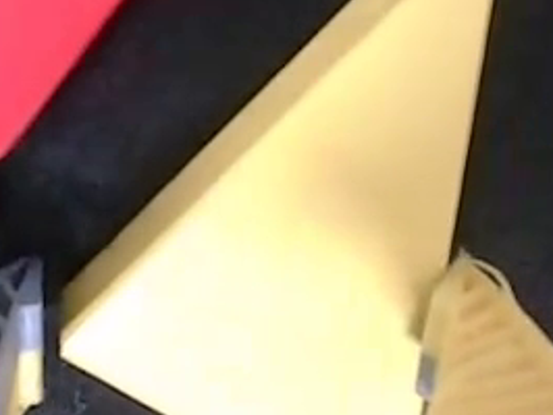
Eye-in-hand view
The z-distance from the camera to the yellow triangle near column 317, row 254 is 121 mm.
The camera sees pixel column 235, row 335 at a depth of 125 mm.
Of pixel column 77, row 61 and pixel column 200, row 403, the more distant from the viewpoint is pixel column 200, row 403.
